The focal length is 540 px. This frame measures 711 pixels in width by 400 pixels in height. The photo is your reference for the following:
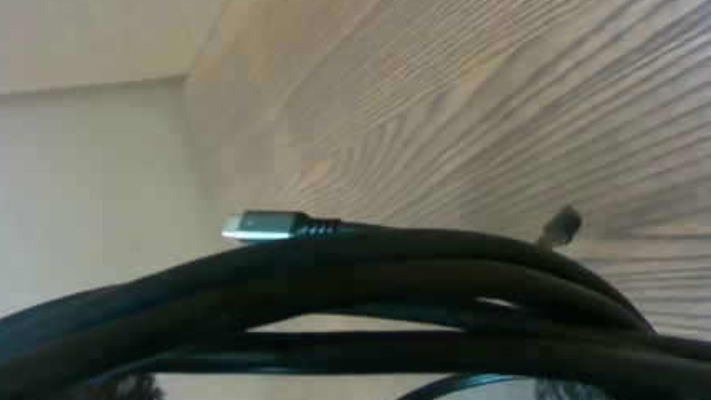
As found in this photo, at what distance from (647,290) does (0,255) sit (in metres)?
0.857

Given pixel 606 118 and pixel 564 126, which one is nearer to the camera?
pixel 606 118

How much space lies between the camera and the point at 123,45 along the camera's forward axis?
2.422 feet

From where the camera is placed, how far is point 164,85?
94.4 centimetres

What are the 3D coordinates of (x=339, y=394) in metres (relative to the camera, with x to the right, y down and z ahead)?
(-0.020, 0.237, 0.674)

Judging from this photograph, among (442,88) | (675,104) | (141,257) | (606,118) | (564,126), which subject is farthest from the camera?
(141,257)

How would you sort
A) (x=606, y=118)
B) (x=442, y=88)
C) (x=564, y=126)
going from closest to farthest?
(x=606, y=118) → (x=564, y=126) → (x=442, y=88)

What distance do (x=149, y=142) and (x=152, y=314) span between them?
955 mm

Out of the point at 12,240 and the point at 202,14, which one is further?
the point at 12,240

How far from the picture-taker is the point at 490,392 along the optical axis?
0.428 metres

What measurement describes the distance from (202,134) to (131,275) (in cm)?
26.2

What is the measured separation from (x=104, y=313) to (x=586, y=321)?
6.4 centimetres

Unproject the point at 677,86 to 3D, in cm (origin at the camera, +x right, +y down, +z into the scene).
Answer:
(15.3, -5.4, 25.2)

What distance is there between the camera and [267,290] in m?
0.066

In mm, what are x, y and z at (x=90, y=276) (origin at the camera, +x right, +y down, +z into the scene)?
(-422, 121, 854)

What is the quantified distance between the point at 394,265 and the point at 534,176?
0.288 meters

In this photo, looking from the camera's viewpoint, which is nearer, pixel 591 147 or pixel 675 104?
pixel 675 104

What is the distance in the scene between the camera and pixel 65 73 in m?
0.776

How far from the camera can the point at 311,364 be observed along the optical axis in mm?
70

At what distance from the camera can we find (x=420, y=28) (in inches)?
15.46

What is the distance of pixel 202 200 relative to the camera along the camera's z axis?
38.19 inches

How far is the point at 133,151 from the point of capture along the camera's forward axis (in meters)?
0.928
